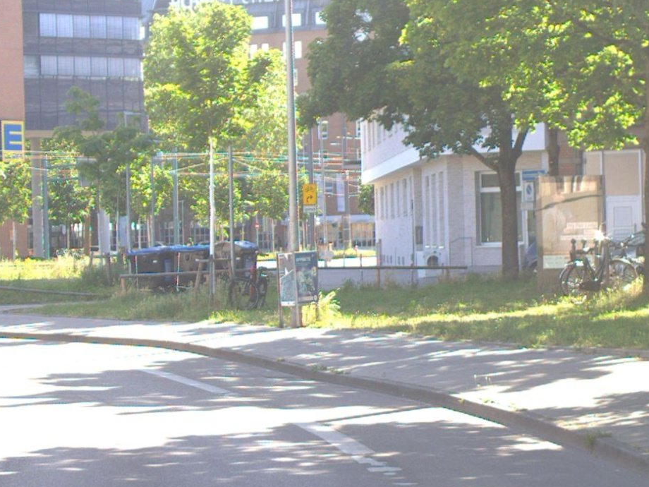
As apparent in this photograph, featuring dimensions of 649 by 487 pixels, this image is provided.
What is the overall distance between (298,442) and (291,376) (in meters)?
9.82

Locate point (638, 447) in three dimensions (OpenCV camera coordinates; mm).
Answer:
(2292, 1484, 17736)

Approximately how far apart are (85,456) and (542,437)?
13.4 feet

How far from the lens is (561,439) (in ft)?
64.5

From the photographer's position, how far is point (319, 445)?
62.4ft

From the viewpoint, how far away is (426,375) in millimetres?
27096

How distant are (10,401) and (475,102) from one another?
87.8ft

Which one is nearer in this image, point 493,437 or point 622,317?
point 493,437

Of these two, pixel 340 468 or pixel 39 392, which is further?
pixel 39 392

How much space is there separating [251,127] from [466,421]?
2779 centimetres

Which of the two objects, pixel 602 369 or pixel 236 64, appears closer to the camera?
pixel 602 369

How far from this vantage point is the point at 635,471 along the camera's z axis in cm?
1688

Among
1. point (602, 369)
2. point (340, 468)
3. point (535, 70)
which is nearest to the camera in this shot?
point (340, 468)

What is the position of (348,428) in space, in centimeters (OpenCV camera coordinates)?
(20, 156, 2052)

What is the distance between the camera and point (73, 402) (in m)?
24.5

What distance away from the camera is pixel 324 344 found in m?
34.1

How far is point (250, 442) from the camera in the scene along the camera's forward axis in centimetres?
1934

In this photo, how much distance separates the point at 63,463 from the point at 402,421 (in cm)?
512

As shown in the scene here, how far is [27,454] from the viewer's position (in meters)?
18.0

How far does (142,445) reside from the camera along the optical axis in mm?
18803

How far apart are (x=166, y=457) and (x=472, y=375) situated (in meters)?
8.83

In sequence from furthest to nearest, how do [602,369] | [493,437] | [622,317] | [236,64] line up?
[236,64] → [622,317] → [602,369] → [493,437]

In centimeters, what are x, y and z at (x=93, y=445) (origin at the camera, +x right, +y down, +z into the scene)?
(-181, 157, 1884)
